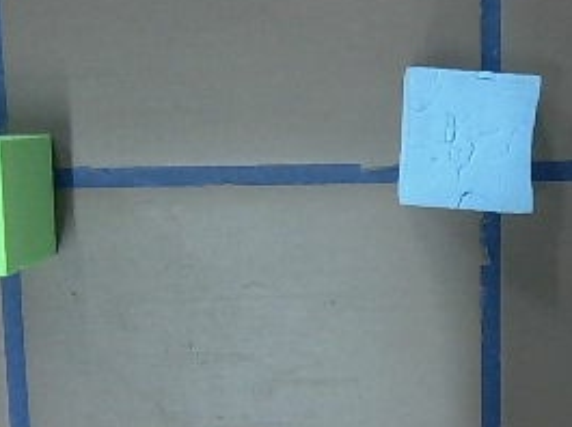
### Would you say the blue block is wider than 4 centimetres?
Yep.

